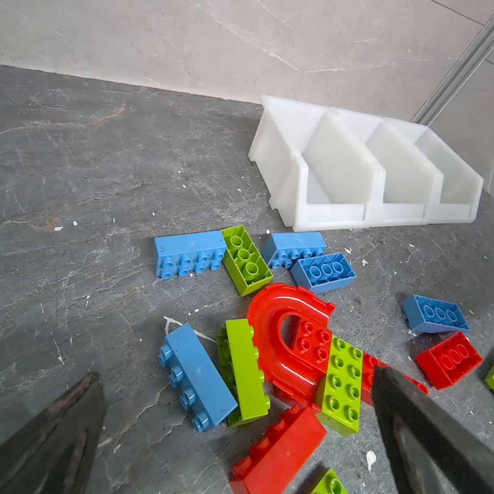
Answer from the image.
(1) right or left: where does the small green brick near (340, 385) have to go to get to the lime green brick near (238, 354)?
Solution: left
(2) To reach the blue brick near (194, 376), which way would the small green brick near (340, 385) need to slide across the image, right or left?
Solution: left
